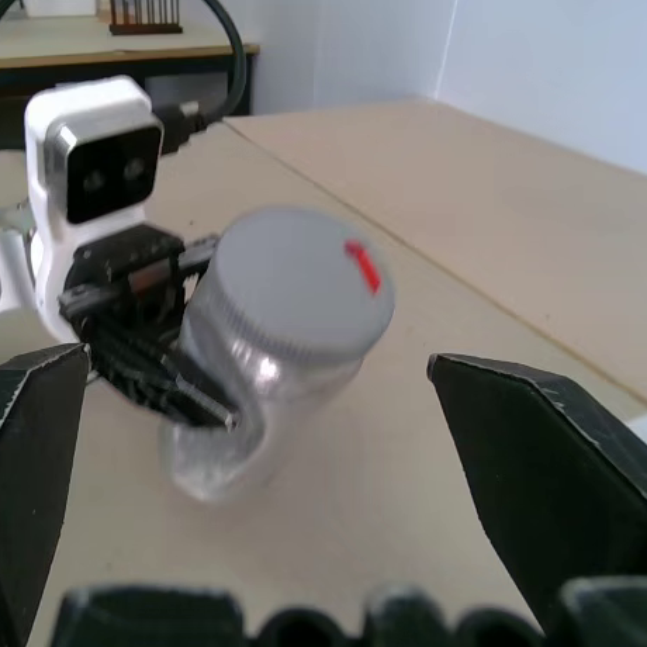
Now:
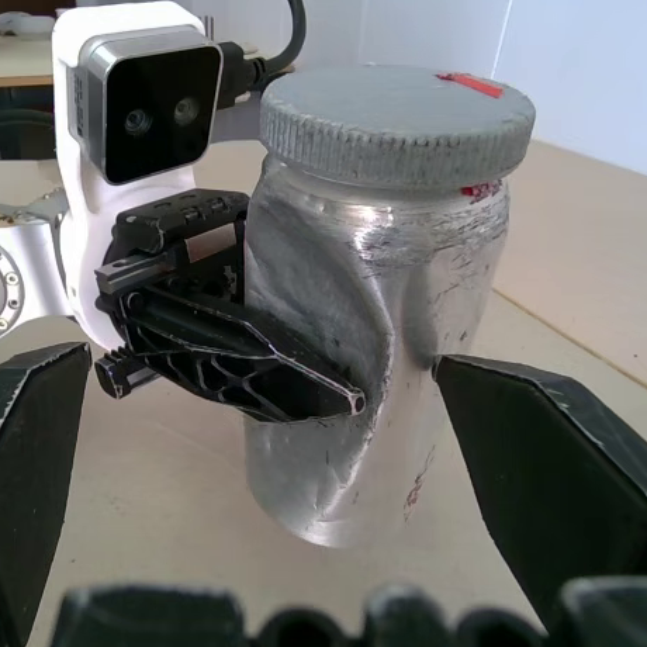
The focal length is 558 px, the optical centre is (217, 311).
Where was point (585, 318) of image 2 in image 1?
[508, 285]
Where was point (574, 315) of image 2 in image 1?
[498, 283]
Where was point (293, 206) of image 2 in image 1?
moved
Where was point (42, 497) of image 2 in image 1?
on the gripper
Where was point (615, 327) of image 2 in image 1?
[532, 292]
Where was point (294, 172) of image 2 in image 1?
moved
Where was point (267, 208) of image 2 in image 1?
moved
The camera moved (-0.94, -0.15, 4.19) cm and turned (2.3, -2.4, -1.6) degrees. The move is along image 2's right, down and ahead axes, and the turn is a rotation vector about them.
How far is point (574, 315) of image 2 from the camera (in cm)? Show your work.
In image 1: (498, 283)
Lens distortion: small
With the camera's turn undone = (498, 283) rotated by (-2.3, 2.4, 1.6) degrees = (528, 313)
Disparity in x = 528 - 574 = -46 px
Pixels from centre = 528 - 217 = 311 px
Depth = (focal length × move right - pixels from centre × move ahead) / disparity = (558 × (-0.94) - 311 × 4.19) / (-46) = (-524.52 - 1303.09) / (-46) = -1827.61 / (-46) = 39.7 cm
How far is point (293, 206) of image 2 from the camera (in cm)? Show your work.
In image 1: it moved, so can't triangulate
Depth by eye ≈ 10.7 cm
